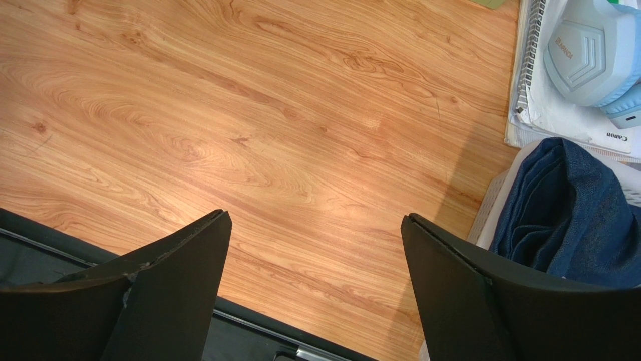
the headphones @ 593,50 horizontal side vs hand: Right.
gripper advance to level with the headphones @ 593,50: 25.6 cm.
